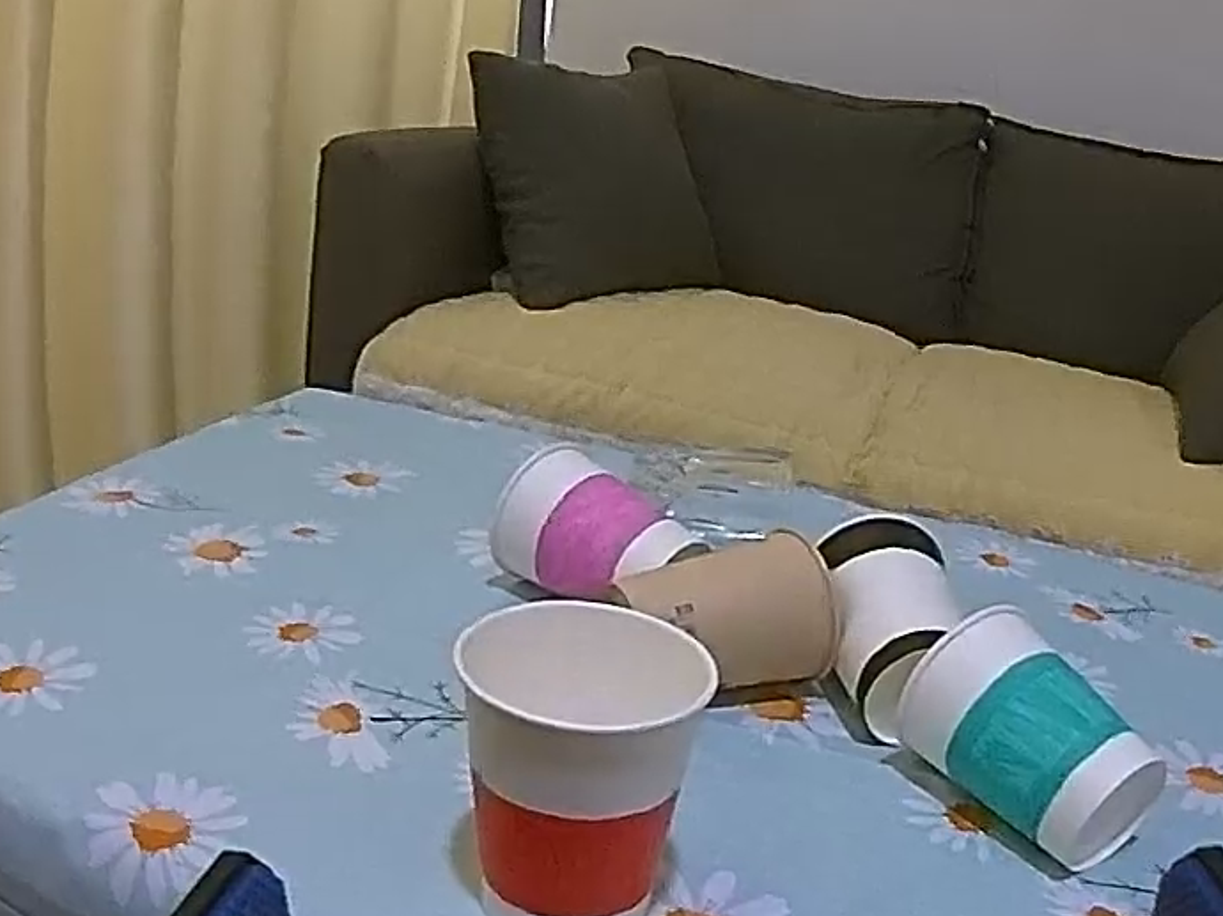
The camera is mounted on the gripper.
Q1. Of the two, the red-banded paper cup at column 582, row 698 and the teal-banded cup at column 995, row 706, which one is farther back?
1: the teal-banded cup 2: the red-banded paper cup
A1. 1: the teal-banded cup

Q2. Is the teal-banded cup at column 995, row 706 small enough across to fit a 10 cm opening?
1: No 2: Yes
A2. 2: Yes

Q3. How distant is the brown cup at column 748, row 601 from the teal-banded cup at column 995, row 706?
1: 11 cm 2: 22 cm
A3. 1: 11 cm

